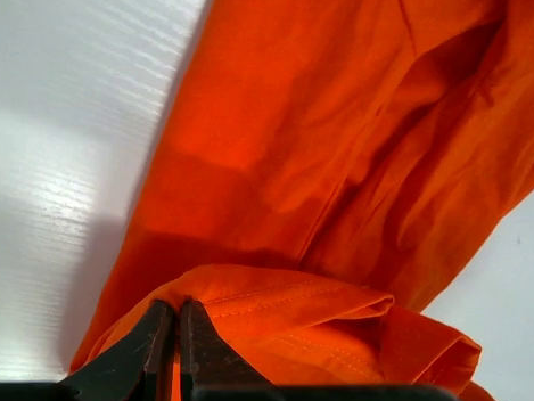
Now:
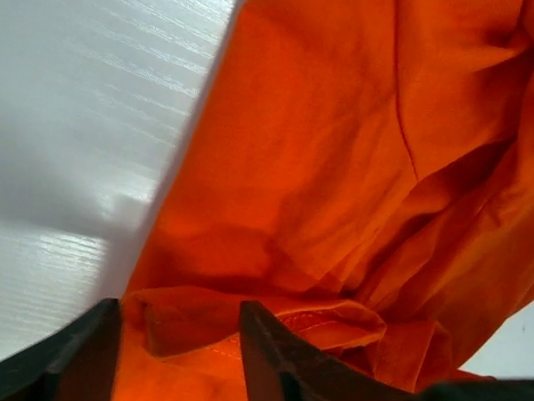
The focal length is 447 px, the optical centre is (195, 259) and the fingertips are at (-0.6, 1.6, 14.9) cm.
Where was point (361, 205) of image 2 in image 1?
[364, 82]
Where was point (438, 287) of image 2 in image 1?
[439, 184]
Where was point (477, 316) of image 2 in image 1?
[475, 215]
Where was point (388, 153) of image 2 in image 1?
[389, 26]
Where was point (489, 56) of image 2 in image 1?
out of view
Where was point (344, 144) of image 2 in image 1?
[347, 20]
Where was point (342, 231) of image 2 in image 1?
[347, 111]
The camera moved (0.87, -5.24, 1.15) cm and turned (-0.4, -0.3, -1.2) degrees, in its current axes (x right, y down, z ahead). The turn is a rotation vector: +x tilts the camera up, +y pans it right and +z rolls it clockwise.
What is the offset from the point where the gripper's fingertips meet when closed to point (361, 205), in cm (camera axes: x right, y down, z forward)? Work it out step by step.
Same point in image 1: (364, 82)
Lens distortion: small
Without the rotation = (364, 82) rotated by (0.4, 0.3, 1.2) degrees = (371, 82)
Disparity in y = 82 - 205 = -123 px
Pixels from centre = 82 - 259 = -177 px
Depth = (focal length * move down - pixels from centre * move ahead) / disparity = (447 * (-5.24) - (-177) * 1.15) / (-123) = (-2342.28 - (-203.55)) / (-123) = -2138.73 / (-123) = 17.4 cm
Right of the camera = (x - centre x) * depth / focal length = (361 - 195) * 17.4 / 447 = 6.5 cm
Down from the camera = (y - centre y) * depth / focal length = (205 - 259) * 17.4 / 447 = -2.1 cm
Offset = (right, down, depth) - fingertips = (6.5, -2.1, 17.4) - (-0.6, 1.6, 14.9) = (7.1, -3.7, 2.5) cm
Between the fingers? no
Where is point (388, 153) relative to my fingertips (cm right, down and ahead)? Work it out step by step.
Same point in image 1: (389, 26)
Lens distortion: small
Without the rotation = (389, 26) rotated by (0.4, 0.3, 1.2) degrees = (397, 26)
Disparity in y = 26 - 153 = -127 px
Pixels from centre = 26 - 259 = -233 px
Depth = (focal length * move down - pixels from centre * move ahead) / disparity = (447 * (-5.24) - (-233) * 1.15) / (-127) = (-2342.28 - (-267.95)) / (-127) = -2074.33 / (-127) = 16.3 cm
Right of the camera = (x - centre x) * depth / focal length = (388 - 195) * 16.3 / 447 = 7.0 cm
Down from the camera = (y - centre y) * depth / focal length = (153 - 259) * 16.3 / 447 = -3.9 cm
Offset = (right, down, depth) - fingertips = (7.0, -3.9, 16.3) - (-0.6, 1.6, 14.9) = (7.6, -5.5, 1.4) cm
Between the fingers? no
